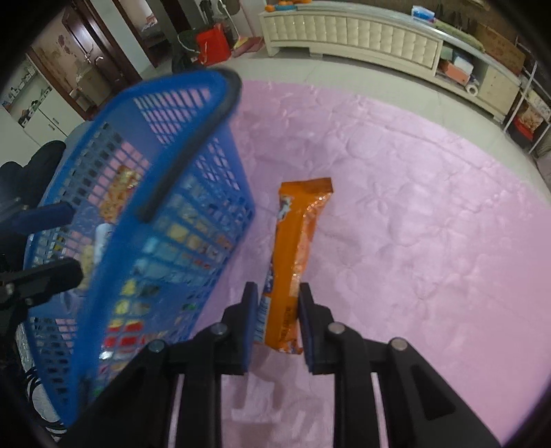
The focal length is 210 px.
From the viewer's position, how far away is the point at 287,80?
2.944 feet

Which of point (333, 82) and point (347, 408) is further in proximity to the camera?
point (333, 82)

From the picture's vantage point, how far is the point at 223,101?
0.268 feet

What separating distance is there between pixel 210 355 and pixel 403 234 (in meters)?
0.169

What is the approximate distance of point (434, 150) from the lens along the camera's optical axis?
0.177 metres

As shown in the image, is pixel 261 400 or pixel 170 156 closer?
pixel 170 156

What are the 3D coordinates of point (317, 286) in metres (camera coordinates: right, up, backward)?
(0.032, -0.040, -0.160)

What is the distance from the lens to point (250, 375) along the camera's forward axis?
0.145 metres

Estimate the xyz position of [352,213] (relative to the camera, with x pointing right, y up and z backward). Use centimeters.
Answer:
(6.4, 1.9, -17.3)

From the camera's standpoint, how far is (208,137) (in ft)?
0.264

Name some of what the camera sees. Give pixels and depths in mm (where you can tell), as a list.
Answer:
- pink mat [413, 206]: 164 mm
- orange snack bar [295, 248]: 108 mm
- cream cabinet [362, 31]

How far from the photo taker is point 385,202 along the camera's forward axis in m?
0.172

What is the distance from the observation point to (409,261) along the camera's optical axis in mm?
149

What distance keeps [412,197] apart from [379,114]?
11.8cm

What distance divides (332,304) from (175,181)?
136mm

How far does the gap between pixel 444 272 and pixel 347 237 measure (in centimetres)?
9.7

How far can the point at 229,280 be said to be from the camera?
0.176 m

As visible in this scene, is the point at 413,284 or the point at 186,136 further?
the point at 413,284
